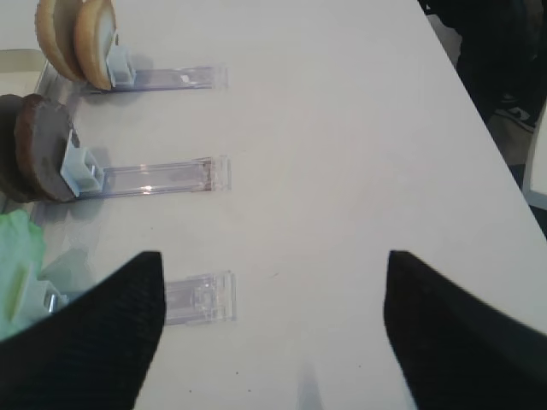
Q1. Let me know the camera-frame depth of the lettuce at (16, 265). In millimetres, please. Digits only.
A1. 288

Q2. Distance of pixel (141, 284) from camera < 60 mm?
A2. nope

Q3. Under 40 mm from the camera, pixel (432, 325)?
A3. nope

